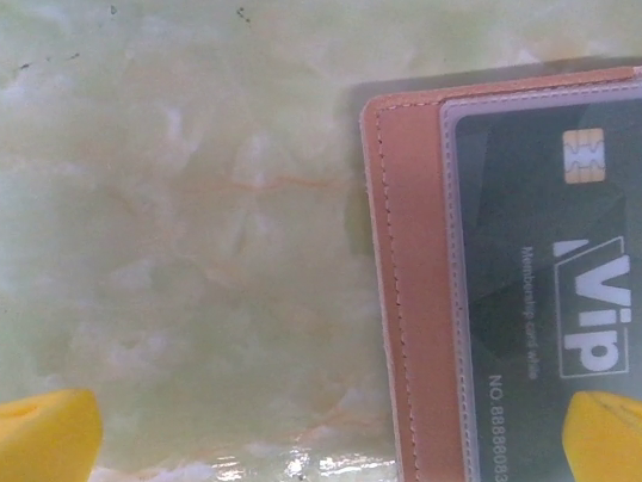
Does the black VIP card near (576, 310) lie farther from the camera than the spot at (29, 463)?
Yes
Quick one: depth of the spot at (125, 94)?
10.5 cm
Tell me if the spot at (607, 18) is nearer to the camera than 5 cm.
No
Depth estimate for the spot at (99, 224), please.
10.7 cm
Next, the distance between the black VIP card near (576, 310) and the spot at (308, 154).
6.8 cm
